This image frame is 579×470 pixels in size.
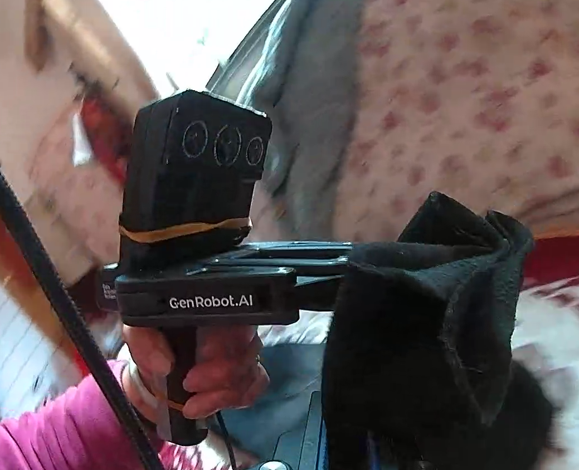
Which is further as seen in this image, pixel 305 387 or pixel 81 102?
pixel 81 102

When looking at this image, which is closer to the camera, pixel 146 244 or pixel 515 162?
pixel 146 244

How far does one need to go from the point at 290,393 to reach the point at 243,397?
165 mm

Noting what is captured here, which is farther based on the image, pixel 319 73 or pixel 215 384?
pixel 319 73

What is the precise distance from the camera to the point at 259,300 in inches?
4.59

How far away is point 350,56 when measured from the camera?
549 millimetres

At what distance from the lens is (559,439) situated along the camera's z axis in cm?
13.1

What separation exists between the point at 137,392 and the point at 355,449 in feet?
0.591

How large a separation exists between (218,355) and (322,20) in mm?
604

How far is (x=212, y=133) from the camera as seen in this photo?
0.163m

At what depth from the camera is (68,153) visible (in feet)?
4.950

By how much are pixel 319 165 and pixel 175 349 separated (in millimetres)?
523

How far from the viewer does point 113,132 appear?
135.6 cm

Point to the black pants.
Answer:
[425, 322]

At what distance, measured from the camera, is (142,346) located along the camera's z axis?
16.0 centimetres

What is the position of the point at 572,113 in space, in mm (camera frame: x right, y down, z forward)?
(318, -172, 288)

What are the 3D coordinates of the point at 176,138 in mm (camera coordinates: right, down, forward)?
(-50, -44, 142)

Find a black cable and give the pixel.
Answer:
[57,283]

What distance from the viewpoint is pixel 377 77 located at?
530 millimetres
